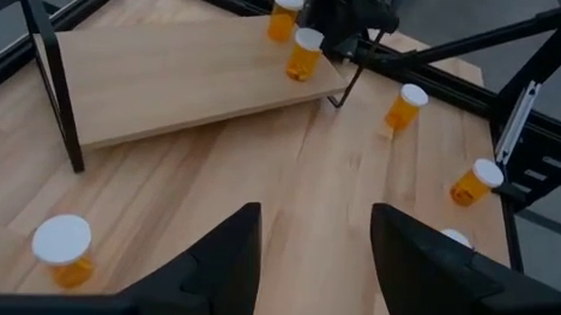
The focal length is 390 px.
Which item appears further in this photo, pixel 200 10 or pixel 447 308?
pixel 200 10

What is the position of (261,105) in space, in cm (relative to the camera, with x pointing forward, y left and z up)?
(53.4, 2.5, 7.1)

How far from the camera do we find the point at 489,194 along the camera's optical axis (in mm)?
617

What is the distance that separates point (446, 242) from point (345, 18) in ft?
1.442

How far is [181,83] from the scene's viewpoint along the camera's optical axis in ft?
1.694

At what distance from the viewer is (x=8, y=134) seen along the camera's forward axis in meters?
0.450

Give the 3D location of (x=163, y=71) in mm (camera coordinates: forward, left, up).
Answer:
(520, 156, 115)

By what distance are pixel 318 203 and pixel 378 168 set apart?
0.128 metres

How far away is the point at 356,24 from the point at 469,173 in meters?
0.285

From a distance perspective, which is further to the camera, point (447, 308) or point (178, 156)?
point (178, 156)

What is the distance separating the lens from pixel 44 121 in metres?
0.474

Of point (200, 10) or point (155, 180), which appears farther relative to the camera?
point (200, 10)

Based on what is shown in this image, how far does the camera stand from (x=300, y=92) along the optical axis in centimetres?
57.2

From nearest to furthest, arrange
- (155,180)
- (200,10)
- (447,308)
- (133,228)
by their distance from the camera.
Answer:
(447,308) < (133,228) < (155,180) < (200,10)

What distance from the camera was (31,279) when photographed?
366mm

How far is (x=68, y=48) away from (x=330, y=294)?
44.5cm

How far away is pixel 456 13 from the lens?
3.080m

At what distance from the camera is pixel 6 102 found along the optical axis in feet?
1.556

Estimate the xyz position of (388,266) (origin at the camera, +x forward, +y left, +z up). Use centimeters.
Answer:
(9.5, -2.7, -2.7)

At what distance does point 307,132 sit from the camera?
59.0 centimetres

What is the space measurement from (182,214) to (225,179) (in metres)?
0.075

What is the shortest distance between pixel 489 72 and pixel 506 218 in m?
2.246

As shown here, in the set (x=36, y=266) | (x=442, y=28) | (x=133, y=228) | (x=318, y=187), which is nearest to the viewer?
(x=36, y=266)
